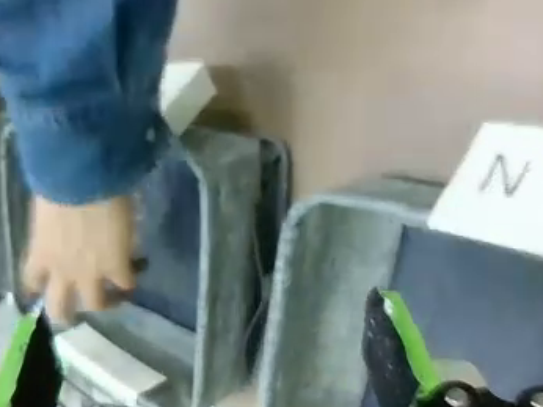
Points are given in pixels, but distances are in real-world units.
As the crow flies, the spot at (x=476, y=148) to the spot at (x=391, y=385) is 9.3 inches.
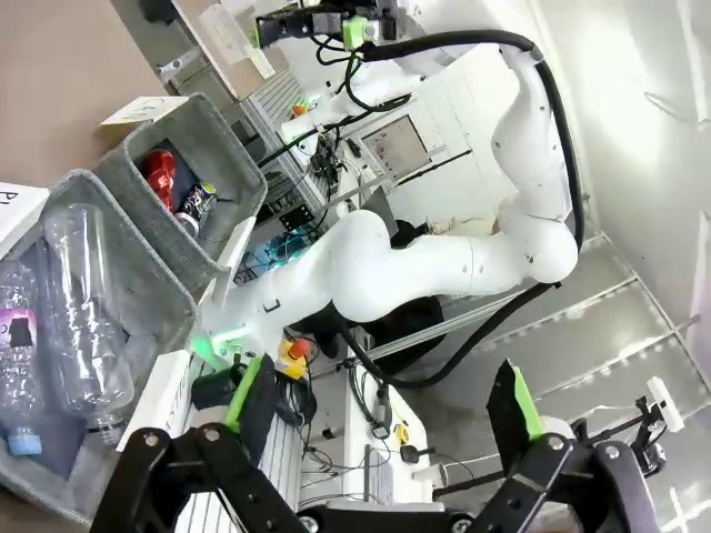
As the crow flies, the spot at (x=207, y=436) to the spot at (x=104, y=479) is 13.3 inches.
